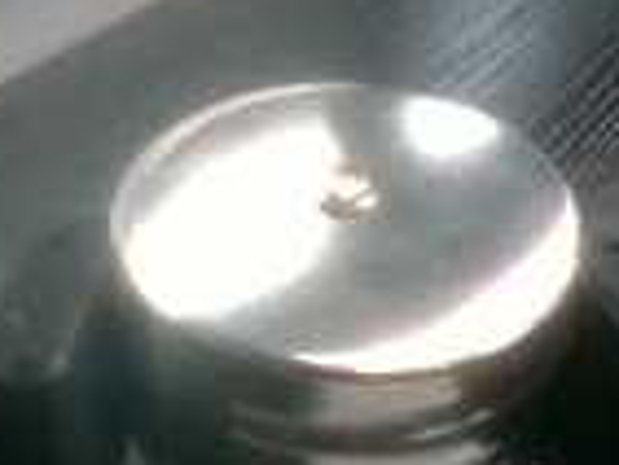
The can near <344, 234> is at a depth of 7.2 cm.
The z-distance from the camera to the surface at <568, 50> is 26.4 cm.
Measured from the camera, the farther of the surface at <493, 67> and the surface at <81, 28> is the surface at <81, 28>.
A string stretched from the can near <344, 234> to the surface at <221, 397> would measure 1.5 cm.
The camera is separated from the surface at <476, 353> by 6.3 cm.
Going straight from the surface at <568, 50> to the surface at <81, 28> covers 186.3 cm.
